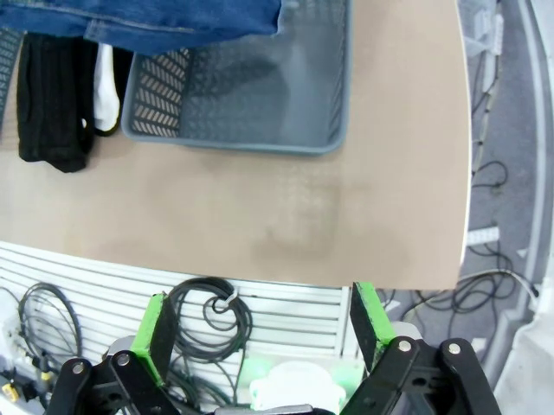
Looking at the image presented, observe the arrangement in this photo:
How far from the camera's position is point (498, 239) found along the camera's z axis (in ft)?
3.938

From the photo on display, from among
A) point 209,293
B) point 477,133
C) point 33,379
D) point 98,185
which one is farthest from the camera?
point 477,133

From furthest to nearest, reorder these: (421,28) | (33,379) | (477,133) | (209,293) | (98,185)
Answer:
(477,133) → (33,379) → (209,293) → (98,185) → (421,28)

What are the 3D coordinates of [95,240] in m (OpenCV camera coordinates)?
(-0.286, 0.041, 0.440)

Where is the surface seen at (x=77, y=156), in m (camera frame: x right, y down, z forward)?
(-0.293, -0.086, 0.392)

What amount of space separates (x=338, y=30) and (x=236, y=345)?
558 millimetres

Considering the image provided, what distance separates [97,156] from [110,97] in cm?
10.0

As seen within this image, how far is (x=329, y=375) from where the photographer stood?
0.546 m

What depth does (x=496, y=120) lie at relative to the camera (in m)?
1.161

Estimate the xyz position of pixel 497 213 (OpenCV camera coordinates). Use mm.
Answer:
(1004, -7, 1193)

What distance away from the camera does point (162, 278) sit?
58.1 centimetres

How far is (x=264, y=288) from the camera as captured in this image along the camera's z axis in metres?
0.562

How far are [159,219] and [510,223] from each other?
1.466 meters

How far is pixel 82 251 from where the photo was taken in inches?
17.52

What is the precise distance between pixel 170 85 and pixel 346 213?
27.9 centimetres

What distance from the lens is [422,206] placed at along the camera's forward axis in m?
0.383

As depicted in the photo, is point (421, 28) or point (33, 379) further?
point (33, 379)

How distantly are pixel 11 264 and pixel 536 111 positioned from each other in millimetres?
2174

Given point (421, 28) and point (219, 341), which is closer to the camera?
point (421, 28)

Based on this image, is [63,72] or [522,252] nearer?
[63,72]

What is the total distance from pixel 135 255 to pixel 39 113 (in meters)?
0.269

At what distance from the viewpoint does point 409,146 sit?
14.93 inches

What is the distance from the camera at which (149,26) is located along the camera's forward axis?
210 millimetres
